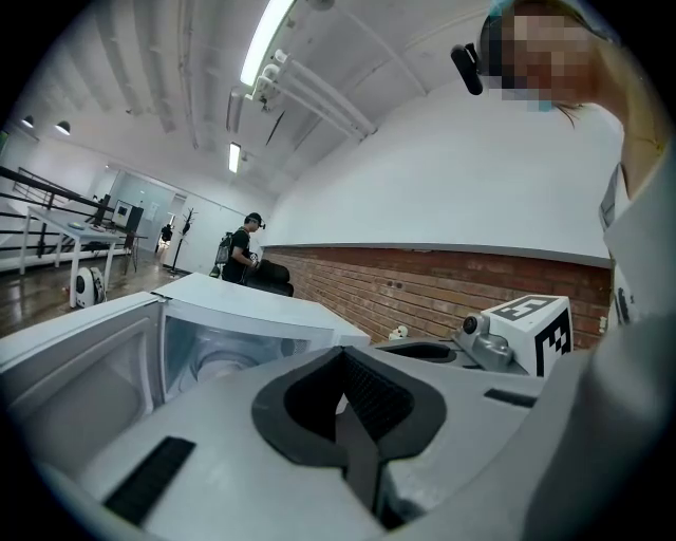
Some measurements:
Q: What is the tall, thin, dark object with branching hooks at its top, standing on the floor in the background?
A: A coat rack
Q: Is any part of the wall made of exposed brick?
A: Yes, the lower part of the wall is exposed brick.
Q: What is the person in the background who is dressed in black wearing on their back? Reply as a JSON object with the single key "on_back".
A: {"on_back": "backpack"}
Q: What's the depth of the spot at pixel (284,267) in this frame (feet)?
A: 5.3 feet
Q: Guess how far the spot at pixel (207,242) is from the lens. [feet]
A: 11.4 feet
